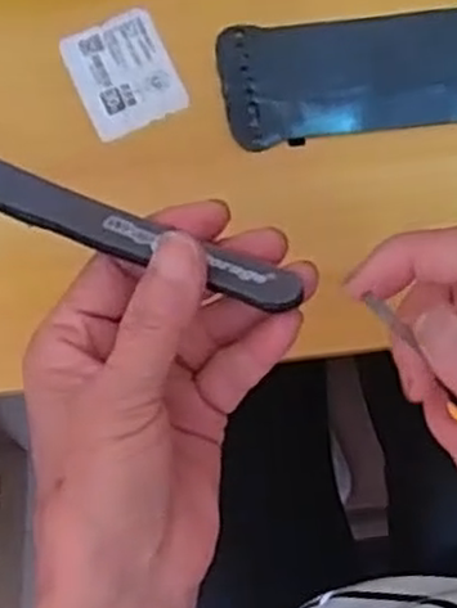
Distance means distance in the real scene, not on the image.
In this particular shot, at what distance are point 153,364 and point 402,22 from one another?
28.0 centimetres

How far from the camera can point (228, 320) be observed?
292mm

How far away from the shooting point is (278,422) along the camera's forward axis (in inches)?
21.65

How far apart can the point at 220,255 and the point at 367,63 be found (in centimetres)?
22.0

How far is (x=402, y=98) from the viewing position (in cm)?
44.7

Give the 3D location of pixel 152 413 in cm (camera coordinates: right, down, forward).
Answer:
(-2.2, 3.2, 25.4)

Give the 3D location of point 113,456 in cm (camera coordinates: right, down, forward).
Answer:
(-3.2, 4.3, 24.7)

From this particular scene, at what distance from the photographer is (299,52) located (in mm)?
455

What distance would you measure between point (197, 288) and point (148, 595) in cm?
9.4

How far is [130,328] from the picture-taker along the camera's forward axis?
257mm

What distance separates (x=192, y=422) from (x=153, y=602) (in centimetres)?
6.1

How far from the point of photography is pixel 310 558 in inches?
21.20

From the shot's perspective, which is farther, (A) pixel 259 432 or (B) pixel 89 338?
(A) pixel 259 432

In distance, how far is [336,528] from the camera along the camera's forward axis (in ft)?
1.834

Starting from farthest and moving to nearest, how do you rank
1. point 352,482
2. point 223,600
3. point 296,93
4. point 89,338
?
point 352,482, point 223,600, point 296,93, point 89,338

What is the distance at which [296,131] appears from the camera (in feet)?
1.449

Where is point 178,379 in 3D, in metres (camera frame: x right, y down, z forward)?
(-0.017, 0.026, 0.294)

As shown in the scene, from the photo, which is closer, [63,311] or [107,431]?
[107,431]

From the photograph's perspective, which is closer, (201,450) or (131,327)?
(131,327)

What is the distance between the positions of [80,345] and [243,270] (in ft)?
0.193

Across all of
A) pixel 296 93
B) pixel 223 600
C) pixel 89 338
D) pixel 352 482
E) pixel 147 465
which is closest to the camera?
pixel 147 465

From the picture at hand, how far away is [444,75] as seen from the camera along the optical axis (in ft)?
1.470

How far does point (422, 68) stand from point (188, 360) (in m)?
0.237
